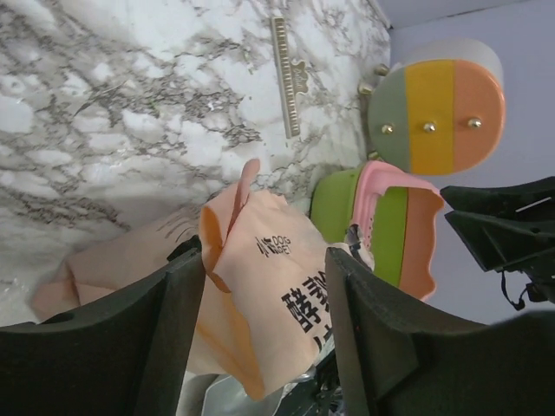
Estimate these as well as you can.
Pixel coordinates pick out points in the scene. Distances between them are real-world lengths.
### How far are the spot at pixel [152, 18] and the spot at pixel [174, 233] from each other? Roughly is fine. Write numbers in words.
eighteen centimetres

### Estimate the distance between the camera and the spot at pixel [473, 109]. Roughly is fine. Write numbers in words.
fifty-nine centimetres

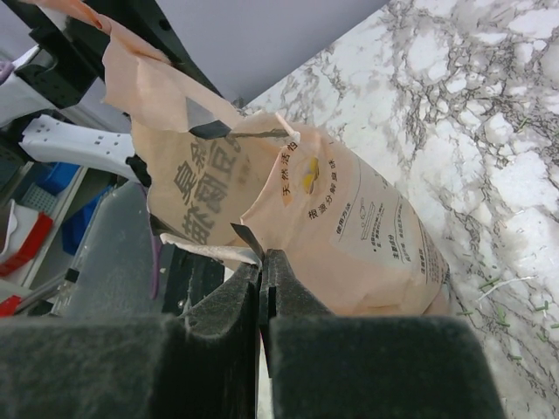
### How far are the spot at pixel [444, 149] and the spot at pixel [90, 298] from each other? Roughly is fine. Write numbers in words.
seventy-two centimetres

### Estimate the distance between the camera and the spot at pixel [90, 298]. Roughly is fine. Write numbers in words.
seventy-two centimetres

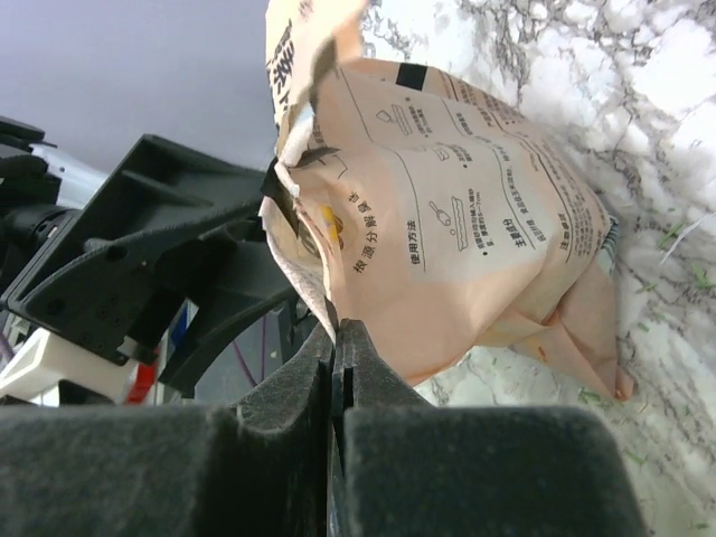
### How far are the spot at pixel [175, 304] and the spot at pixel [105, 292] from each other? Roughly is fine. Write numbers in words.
six centimetres

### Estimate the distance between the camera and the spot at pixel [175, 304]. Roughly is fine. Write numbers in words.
twenty-six centimetres

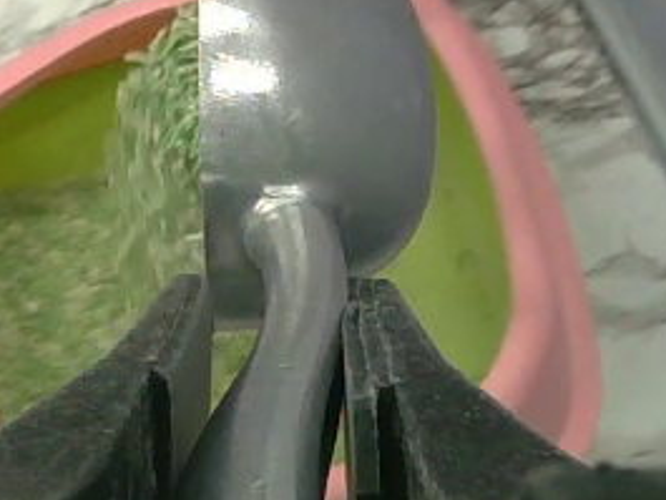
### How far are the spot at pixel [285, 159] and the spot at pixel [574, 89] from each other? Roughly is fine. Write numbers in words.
forty-five centimetres

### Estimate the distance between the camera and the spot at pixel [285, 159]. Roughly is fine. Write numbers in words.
fifteen centimetres

